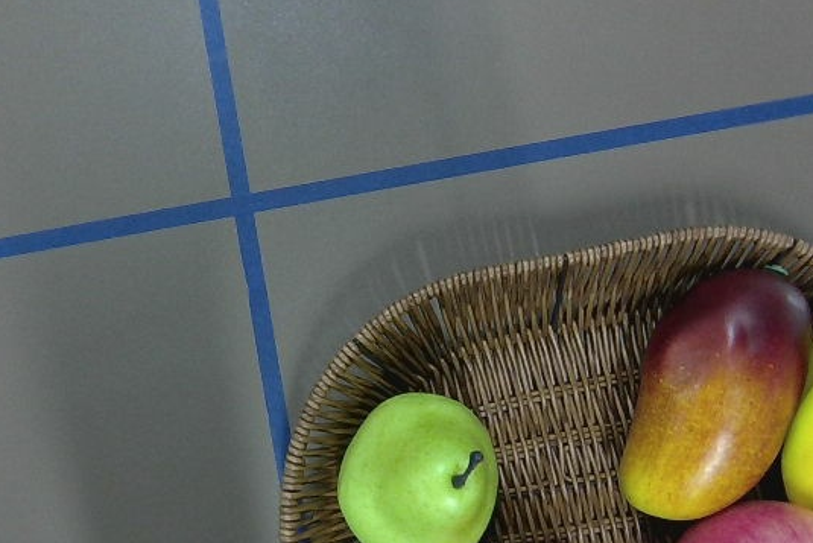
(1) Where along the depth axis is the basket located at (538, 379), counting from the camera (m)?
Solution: Approximately 0.351 metres.
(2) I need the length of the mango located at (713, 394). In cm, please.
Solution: It's about 11.3 centimetres long.
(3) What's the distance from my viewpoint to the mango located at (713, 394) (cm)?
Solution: Close to 29.8 centimetres.
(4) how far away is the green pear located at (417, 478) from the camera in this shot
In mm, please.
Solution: The depth is 275 millimetres.
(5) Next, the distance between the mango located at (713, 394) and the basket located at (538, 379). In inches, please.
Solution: I get 3.2 inches.
